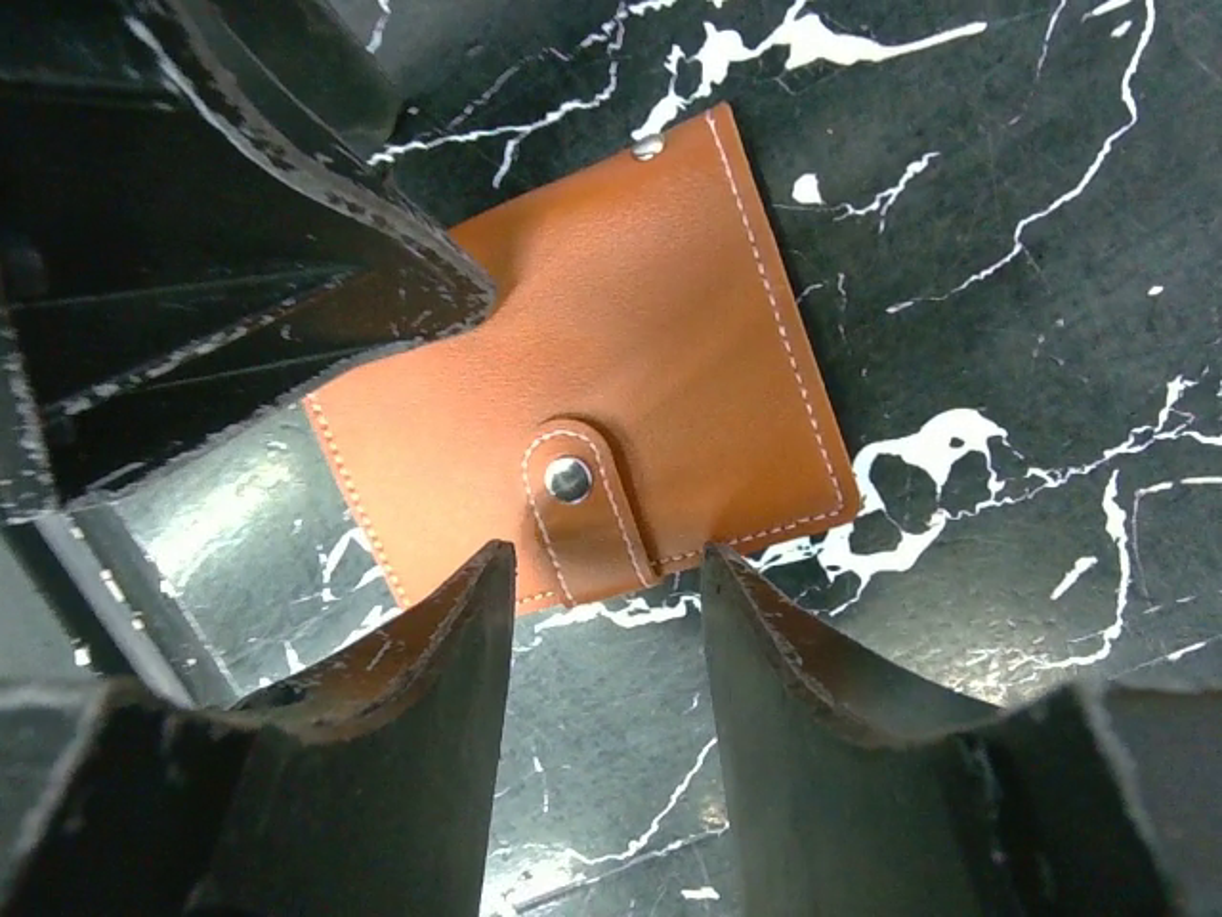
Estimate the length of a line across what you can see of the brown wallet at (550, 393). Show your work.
Actual size ≈ 10.3 cm
Opposite edges: (333, 469), (795, 309)
Size in pixels = √((795 − 333)² + (469 − 309)²) = 489 px
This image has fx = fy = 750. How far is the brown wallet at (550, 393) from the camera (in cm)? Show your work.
Distance from the camera = focal length × actual size / size in pixels = 750 × 10.3 / 489 = 15.8 cm
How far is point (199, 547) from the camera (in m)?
0.203
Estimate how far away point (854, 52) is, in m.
0.136
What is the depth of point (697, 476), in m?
0.147
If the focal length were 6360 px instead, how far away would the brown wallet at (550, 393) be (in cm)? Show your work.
Distance from the camera = focal length × actual size / size in pixels = 6360 × 10.3 / 489 = 134.0 cm
